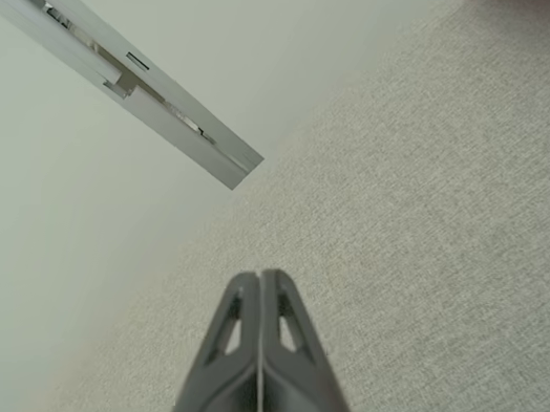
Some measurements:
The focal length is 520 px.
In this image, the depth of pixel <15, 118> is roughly 76.7 centimeters.
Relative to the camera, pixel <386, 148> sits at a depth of 32.7 centimeters.
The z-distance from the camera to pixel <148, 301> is 48.5 centimeters.
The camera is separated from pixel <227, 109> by 79.3 centimeters.
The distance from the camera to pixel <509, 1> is 32.9 centimeters.
